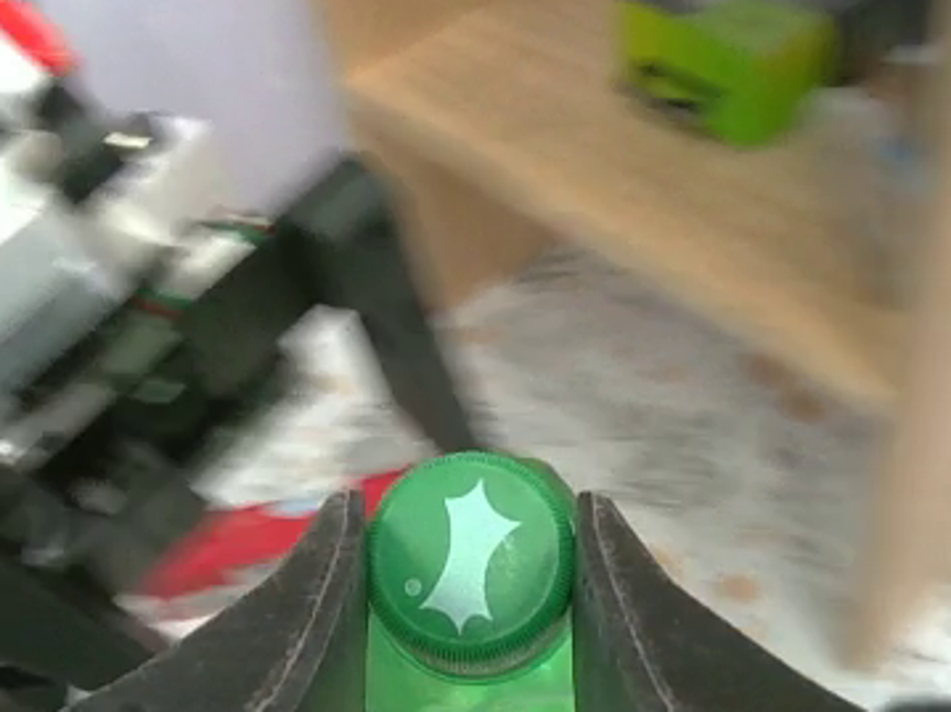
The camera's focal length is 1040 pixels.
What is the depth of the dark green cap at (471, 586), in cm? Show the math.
True size ≈ 2.8 cm
Edges: (471, 453), (471, 668)
Size in pixels = 668 − 453 = 215 px
Distance from the camera = focal length × true size ÷ size in pixels = 1040 × 2.8 ÷ 215 = 13.5 cm
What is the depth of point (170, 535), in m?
0.295
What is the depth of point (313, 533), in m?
0.124
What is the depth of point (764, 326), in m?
0.426
